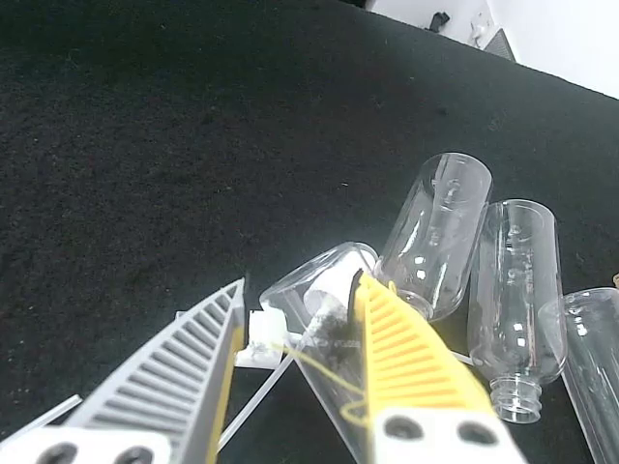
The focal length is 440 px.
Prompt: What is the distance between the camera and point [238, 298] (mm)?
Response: approximately 122mm

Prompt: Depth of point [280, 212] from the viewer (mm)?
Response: approximately 237mm

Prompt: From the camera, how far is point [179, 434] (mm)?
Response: approximately 78mm

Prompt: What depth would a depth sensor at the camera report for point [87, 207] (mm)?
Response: approximately 205mm

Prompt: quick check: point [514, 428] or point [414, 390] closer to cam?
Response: point [414, 390]

